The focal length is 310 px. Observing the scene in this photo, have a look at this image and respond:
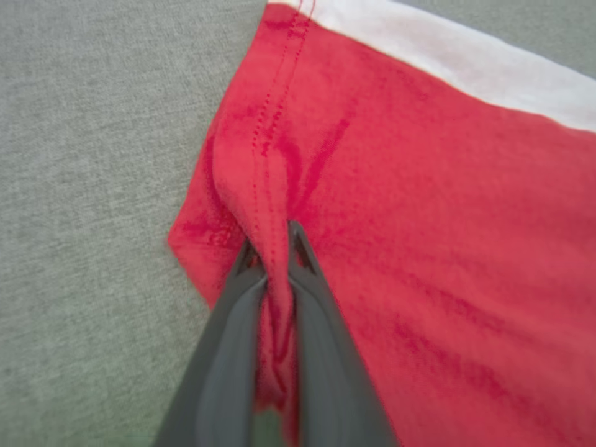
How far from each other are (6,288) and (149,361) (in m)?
0.047

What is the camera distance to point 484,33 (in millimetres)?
155

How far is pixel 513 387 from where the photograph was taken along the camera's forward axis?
0.306 feet

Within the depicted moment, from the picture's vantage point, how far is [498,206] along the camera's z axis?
4.42 inches

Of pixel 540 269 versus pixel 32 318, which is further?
pixel 540 269

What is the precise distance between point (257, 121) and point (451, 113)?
0.257ft

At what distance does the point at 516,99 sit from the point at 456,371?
0.118 m

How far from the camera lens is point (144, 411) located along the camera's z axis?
0.252ft

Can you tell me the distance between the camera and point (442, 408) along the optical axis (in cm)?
8.9

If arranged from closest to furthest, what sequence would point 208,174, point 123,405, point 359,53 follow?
point 123,405
point 208,174
point 359,53

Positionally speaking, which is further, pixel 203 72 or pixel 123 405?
pixel 203 72

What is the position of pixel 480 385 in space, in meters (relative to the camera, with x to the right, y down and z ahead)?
(0.052, 0.046, 0.092)

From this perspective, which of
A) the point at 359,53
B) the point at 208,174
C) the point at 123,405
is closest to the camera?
the point at 123,405

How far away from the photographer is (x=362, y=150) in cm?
11.0

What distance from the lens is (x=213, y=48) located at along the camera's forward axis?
12.0cm

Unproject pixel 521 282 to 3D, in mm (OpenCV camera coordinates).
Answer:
(72, 19, 105)

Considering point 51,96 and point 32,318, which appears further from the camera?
point 51,96

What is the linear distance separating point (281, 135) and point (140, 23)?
0.274ft

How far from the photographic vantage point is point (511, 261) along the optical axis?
0.349 ft

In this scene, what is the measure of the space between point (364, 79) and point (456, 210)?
0.061 meters

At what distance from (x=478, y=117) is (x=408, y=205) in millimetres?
56

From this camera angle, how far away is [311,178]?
0.335ft

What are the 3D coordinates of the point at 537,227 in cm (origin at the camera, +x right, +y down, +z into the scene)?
(8.3, 0.1, 11.3)
